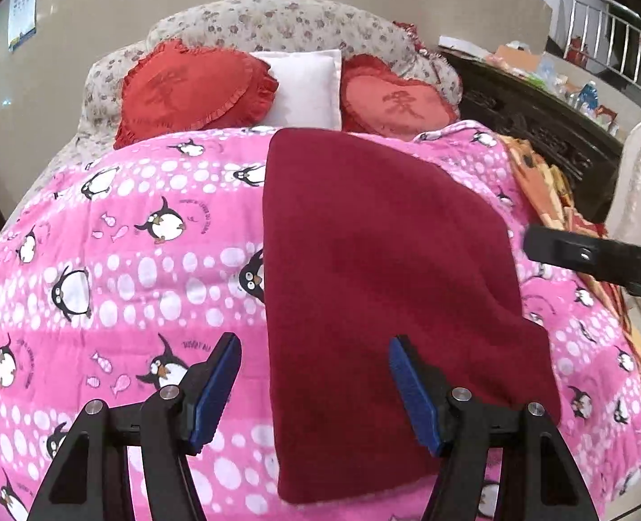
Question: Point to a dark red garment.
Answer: x=384, y=271

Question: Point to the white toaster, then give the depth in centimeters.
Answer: Not in view

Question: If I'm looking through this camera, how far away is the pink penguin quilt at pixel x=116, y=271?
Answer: 19.0cm

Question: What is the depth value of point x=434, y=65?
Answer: 80.6cm

